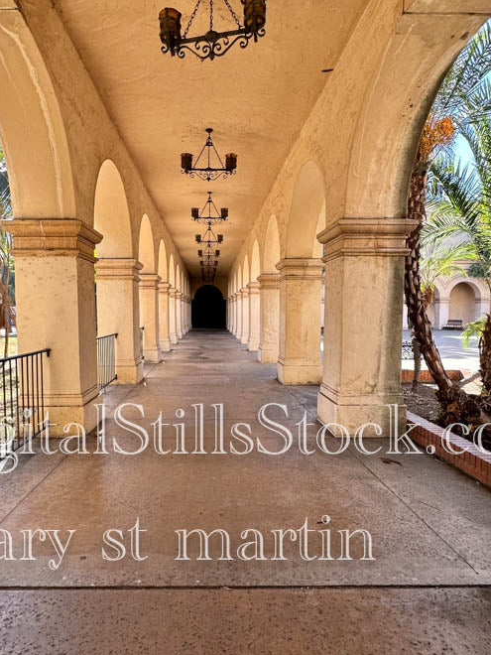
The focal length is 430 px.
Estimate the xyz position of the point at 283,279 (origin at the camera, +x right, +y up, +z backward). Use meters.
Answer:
(0.70, 0.93, -8.47)

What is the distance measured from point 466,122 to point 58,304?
600 cm

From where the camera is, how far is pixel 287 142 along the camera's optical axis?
7.59 m

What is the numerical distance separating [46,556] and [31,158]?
13.1ft

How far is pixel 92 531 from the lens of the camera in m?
2.84

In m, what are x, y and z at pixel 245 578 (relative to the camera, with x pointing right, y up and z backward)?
(-0.01, -1.43, -2.40)

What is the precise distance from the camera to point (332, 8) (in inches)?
170

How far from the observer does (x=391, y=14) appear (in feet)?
12.8

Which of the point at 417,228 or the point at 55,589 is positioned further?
the point at 417,228

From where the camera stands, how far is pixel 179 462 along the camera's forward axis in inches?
163

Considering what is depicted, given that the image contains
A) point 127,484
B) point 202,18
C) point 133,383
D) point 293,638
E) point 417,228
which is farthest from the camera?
point 133,383

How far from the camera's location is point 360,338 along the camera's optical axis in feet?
17.0

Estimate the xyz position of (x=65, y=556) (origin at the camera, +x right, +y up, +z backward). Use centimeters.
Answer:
(-112, -143, -253)

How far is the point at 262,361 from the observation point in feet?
37.9

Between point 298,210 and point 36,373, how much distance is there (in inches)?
211

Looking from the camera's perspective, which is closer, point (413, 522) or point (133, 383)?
point (413, 522)

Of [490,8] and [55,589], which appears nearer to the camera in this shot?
[55,589]

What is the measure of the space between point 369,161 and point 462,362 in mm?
9800

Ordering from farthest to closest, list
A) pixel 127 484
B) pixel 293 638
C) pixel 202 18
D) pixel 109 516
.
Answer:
1. pixel 202 18
2. pixel 127 484
3. pixel 109 516
4. pixel 293 638

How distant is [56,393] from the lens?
16.0 feet

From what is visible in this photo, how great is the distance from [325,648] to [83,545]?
1.59m

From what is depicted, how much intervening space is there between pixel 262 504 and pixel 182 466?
1.03 m

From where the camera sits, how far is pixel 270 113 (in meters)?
6.47
